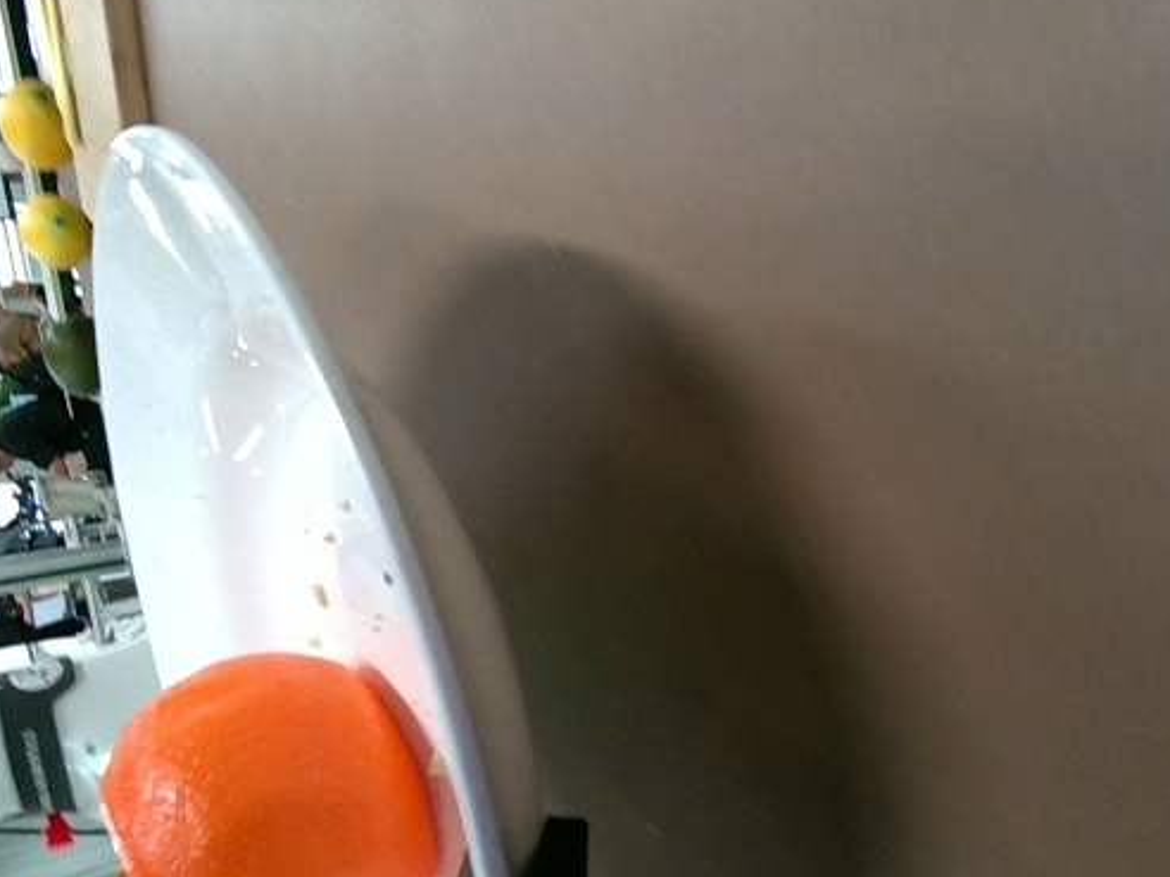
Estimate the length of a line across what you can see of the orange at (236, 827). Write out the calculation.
Actual size ≈ 5.7 cm
Opposite edges: (122, 866), (418, 768)
Size in the image = √((418 - 122)² + (866 - 768)²) = 312 px
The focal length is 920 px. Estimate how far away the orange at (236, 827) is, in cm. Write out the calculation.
Depth = focal length × actual size / size in the image = 920 × 5.7 / 312 = 16.8 cm
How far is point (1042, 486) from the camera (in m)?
0.097
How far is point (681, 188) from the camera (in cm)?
13.8
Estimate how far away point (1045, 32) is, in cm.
8.8
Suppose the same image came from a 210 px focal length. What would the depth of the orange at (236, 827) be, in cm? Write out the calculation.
Depth = focal length × actual size / size in the image = 210 × 5.7 / 312 = 3.8 cm
